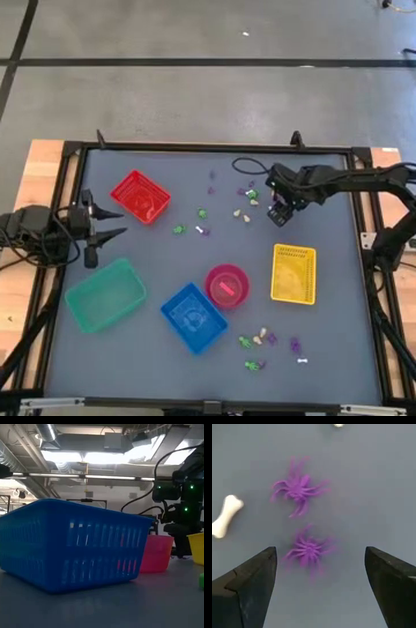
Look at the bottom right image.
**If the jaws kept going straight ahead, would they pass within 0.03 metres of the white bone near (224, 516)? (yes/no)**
No

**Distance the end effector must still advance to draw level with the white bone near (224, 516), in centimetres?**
0.6 centimetres from the fingertips.

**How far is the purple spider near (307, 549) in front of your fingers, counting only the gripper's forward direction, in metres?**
Roughly 0.010 metres.

